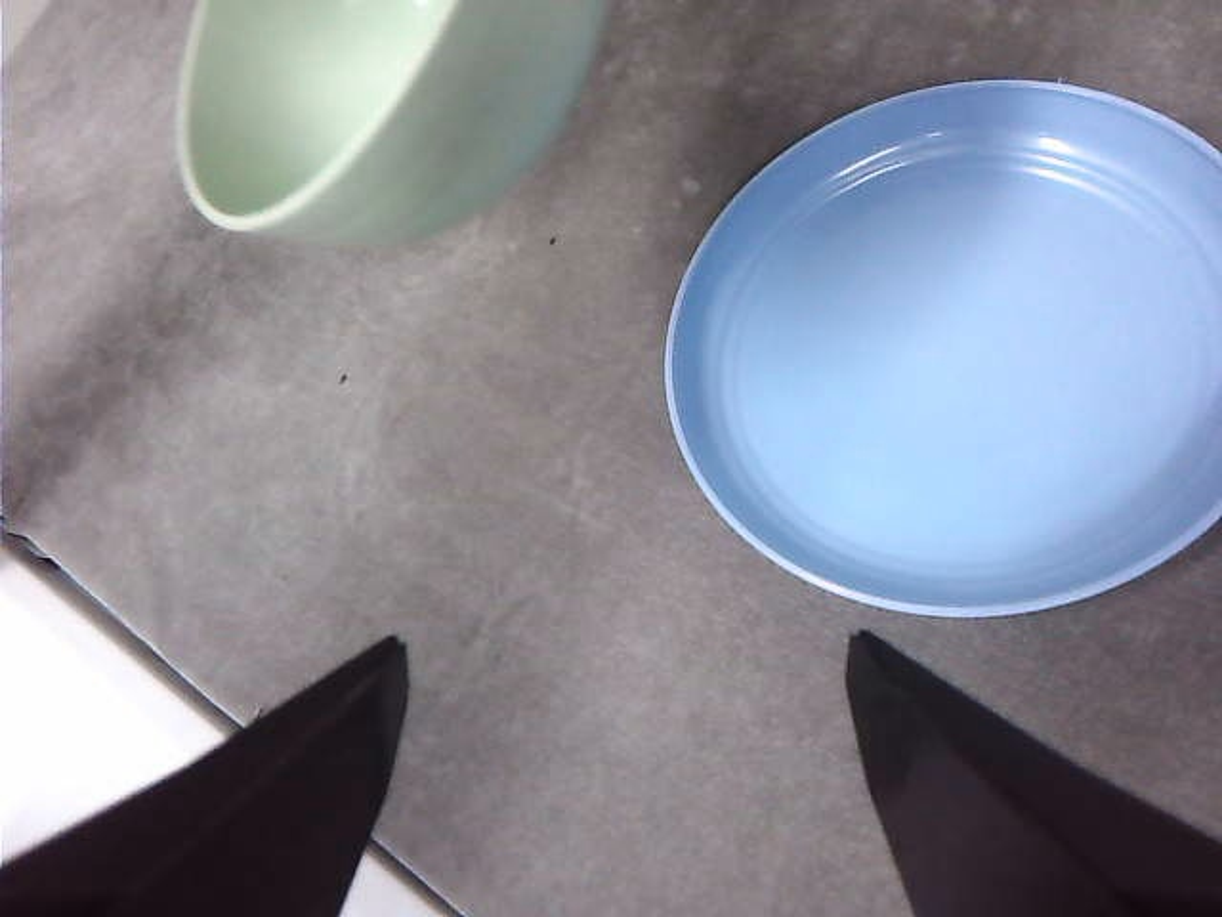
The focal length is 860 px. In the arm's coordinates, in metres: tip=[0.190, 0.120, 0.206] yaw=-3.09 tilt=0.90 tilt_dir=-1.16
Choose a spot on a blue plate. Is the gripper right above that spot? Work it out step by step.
Blue plate: at (967, 344)
Going straight down, the gripper lands at: (855, 785)
Error right in the image ≈ 0.057 m
Error up in the image ≈ 0.148 m
Image right, in the arm's axes = (cos(yaw), sin(yaw)) = (cos(-3.09), sin(-3.09)) = (-0.999, -0.052)
Image up, in the arm's axes = (-sin(yaw), cos(yaw)) = (0.052, -0.999)
Move = error right × image right + error up × image up = 0.057 × (-0.999, -0.052) + 0.148 × (0.052, -0.999) = (-0.049, -0.151) m
Goal = tip + move = (0.190, 0.120) + (-0.049, -0.151) = (0.141, -0.031) m
Length of the move = √((-0.049)² + (-0.151)²) = 0.159 m
Lined up (within 0.02 m)? 0.159 ≥ 0.02, so no
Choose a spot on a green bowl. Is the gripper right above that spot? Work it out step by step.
Green bowl: at (384, 107)
Going straight down, the gripper lands at: (855, 785)
Error right in the image ≈ -0.058 m
Error up in the image ≈ 0.126 m
Image right, in the arm's axes = (cos(yaw), sin(yaw)) = (cos(-3.09), sin(-3.09)) = (-0.999, -0.052)
Image up, in the arm's axes = (-sin(yaw), cos(yaw)) = (0.052, -0.999)
Move = error right × image right + error up × image up = -0.058 × (-0.999, -0.052) + 0.126 × (0.052, -0.999) = (0.064, -0.123) m
Goal = tip + move = (0.190, 0.120) + (0.064, -0.123) = (0.254, -0.003) m
Length of the move = √(0.064² + (-0.123)²) = 0.139 m
Lined up (within 0.02 m)? 0.139 ≥ 0.02, so no
